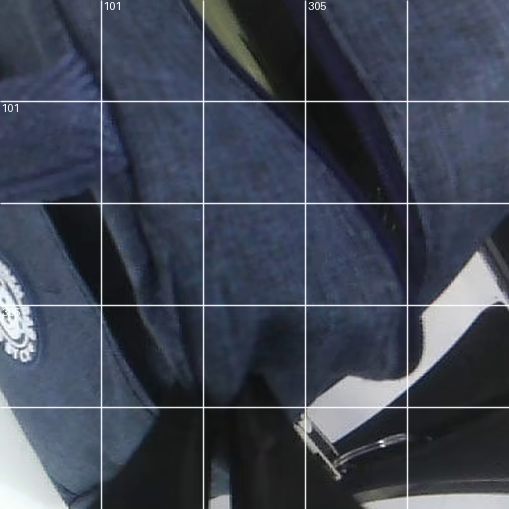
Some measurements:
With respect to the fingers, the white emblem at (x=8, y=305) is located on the left.
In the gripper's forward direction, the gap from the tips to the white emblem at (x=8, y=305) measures 0.024 metres.
